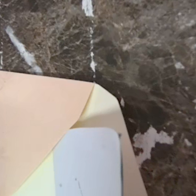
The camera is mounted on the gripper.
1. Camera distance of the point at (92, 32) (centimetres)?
15 cm
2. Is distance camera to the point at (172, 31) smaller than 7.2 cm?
nope
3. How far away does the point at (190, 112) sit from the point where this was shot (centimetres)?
12 cm
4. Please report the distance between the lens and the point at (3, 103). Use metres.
0.17 m
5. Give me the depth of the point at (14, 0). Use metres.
0.17 m
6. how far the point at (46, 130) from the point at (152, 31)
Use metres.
0.08 m
